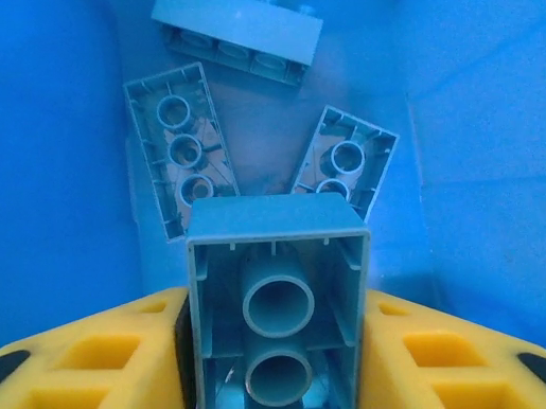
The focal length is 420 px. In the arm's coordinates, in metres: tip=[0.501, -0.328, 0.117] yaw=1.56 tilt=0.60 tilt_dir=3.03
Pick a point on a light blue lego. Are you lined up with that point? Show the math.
Light blue lego: pixel (277, 298)
Going straight down, the gripper lands at: (271, 311)
Gap right in the image ≈ 0.000 m
Gap up in the image ≈ 0.005 m
Image right, in the arm's axes = (cos(yaw), sin(yaw)) = (cos(1.56), sin(1.56)) = (0.011, 1.000)
Image up, in the arm's axes = (-sin(yaw), cos(yaw)) = (-1.000, 0.011)
Move = gap right × image right + gap up × image up = 0.000 × (0.011, 1.000) + 0.005 × (-1.000, 0.011) = (-0.005, 0.000) m
Target = tip + move = (0.501, -0.328) + (-0.005, 0.000) = (0.496, -0.328) m
Length of the move = √((-0.005)² + 0.000²) = 0.005 m
Lined up (within 0.02 m)? 0.005 < 0.02, so yes
